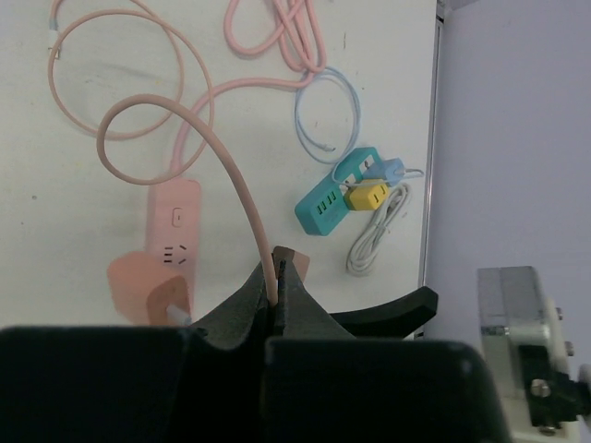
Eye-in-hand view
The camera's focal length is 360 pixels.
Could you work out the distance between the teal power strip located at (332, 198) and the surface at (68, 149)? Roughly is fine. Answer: approx. 12 inches
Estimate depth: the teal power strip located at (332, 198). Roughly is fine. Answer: approx. 19 inches
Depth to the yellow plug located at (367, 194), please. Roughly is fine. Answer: approx. 18 inches
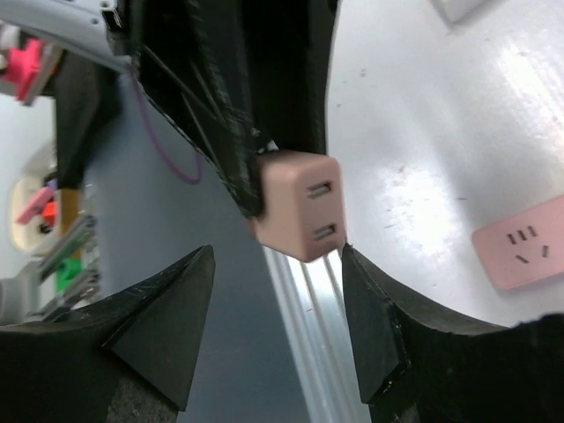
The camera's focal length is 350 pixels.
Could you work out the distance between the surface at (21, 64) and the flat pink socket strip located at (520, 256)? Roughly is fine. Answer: approx. 56 inches
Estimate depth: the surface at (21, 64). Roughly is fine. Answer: approx. 43 inches
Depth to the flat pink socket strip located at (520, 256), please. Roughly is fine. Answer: approx. 9 inches
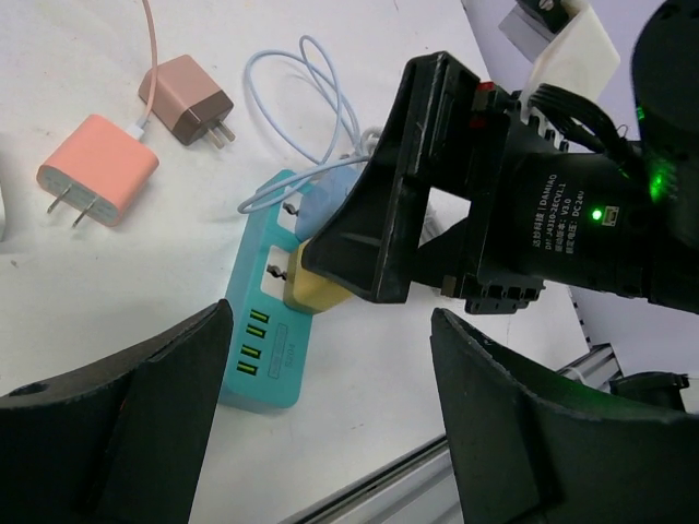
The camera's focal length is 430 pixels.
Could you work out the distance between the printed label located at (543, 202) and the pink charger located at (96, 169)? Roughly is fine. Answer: approx. 8 inches
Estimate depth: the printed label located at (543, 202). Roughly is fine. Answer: approx. 7 inches
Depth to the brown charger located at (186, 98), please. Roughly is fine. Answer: approx. 11 inches
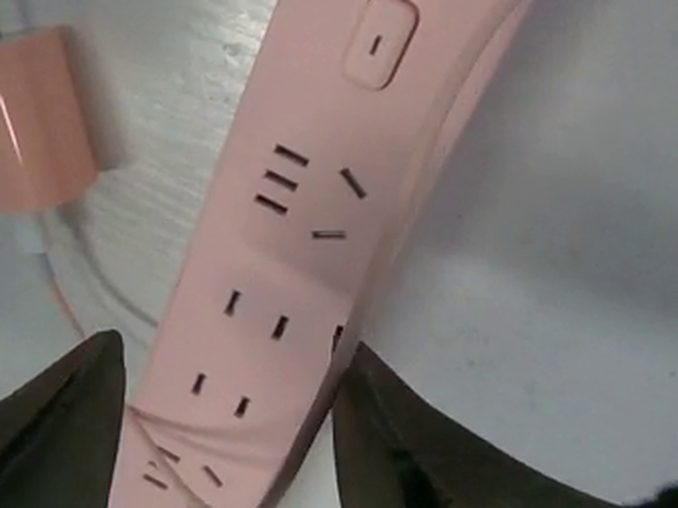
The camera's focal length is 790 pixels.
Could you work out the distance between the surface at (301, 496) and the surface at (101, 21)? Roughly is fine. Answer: approx. 6 inches
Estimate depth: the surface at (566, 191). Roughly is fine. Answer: approx. 7 inches
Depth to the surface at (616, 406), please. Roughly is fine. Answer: approx. 8 inches
